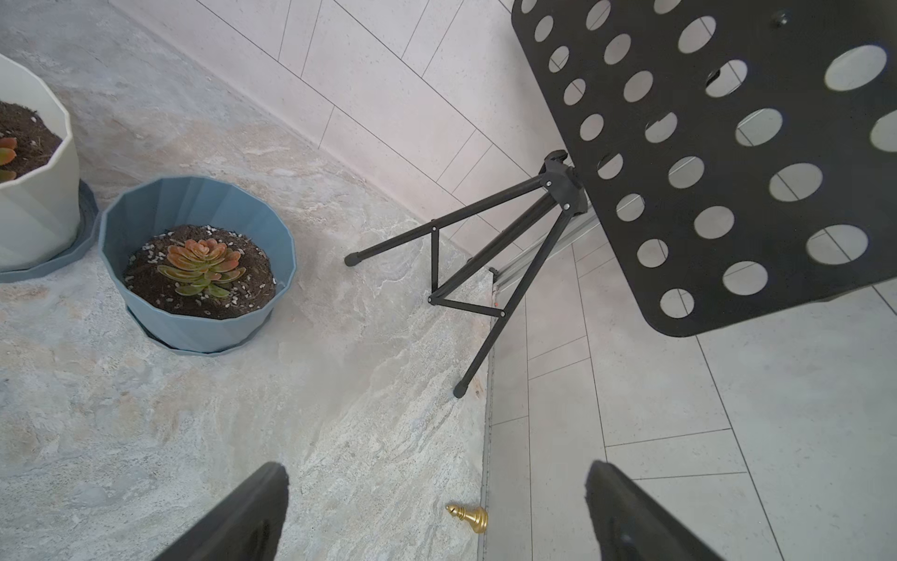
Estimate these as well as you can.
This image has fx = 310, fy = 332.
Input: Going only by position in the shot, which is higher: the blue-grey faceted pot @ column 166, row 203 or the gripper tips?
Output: The blue-grey faceted pot @ column 166, row 203
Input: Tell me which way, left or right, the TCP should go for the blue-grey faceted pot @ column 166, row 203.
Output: Left
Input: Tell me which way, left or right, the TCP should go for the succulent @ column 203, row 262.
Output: Left
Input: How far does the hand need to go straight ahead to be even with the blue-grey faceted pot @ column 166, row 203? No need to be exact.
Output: 24cm
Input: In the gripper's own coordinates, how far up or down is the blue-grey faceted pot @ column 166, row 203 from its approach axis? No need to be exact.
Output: 3cm up
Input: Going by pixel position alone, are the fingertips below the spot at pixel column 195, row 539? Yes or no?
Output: No
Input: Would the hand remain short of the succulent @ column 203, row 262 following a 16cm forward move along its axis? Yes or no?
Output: Yes
